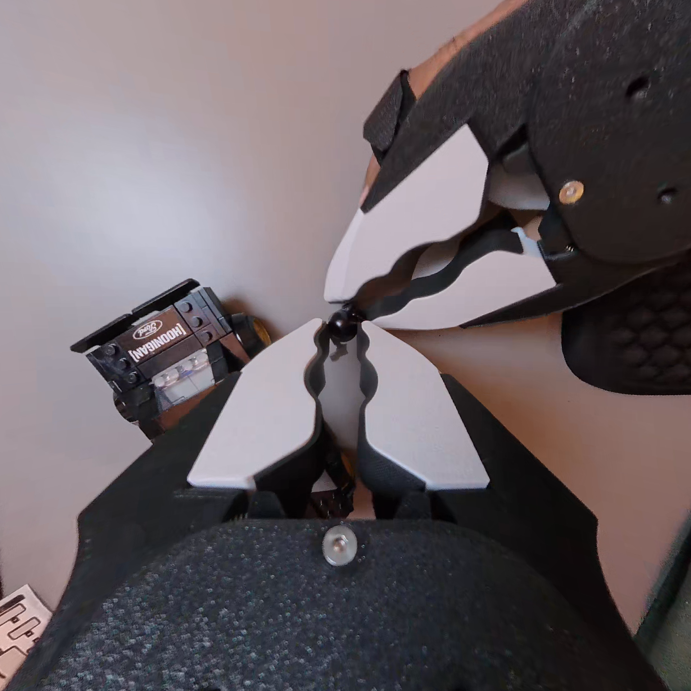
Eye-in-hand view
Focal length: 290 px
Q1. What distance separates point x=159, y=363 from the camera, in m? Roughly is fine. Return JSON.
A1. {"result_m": 0.14}

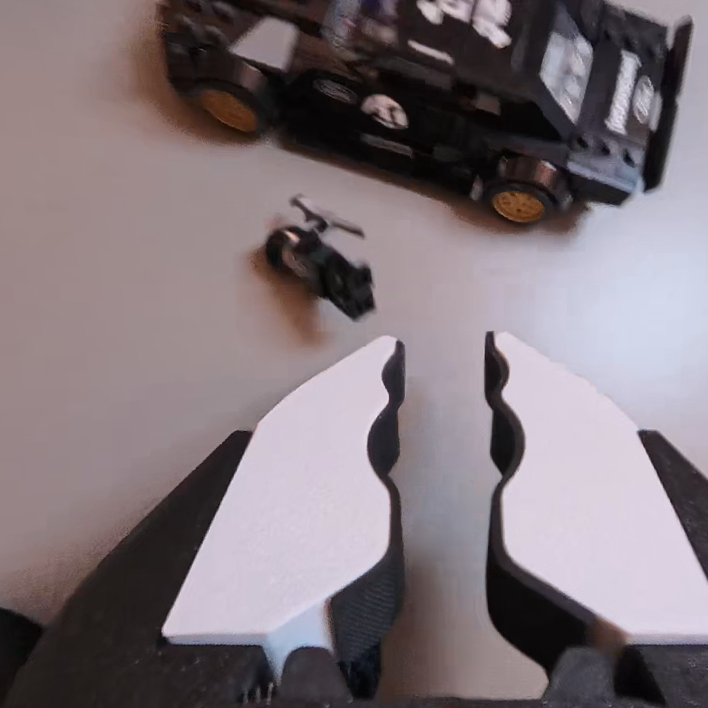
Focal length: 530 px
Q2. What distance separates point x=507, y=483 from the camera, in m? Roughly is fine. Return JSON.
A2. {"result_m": 0.08}

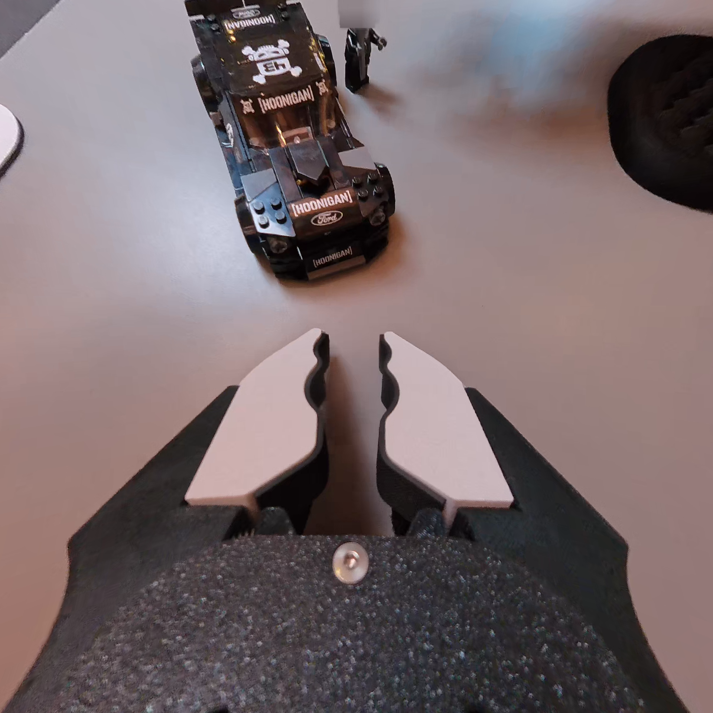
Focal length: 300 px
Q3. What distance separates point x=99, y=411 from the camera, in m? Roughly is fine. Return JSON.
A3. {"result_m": 0.14}

